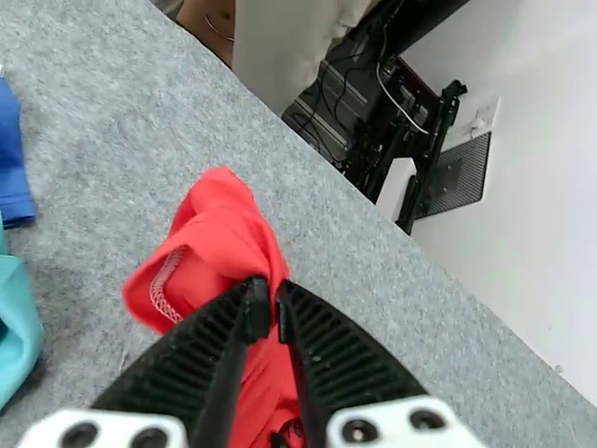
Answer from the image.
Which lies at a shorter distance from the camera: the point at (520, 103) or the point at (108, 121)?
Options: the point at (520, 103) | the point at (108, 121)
the point at (108, 121)
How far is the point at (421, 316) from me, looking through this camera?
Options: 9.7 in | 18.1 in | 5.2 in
18.1 in
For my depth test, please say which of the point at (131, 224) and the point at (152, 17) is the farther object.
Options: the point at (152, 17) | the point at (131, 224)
the point at (152, 17)
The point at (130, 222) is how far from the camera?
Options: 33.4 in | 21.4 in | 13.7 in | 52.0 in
13.7 in
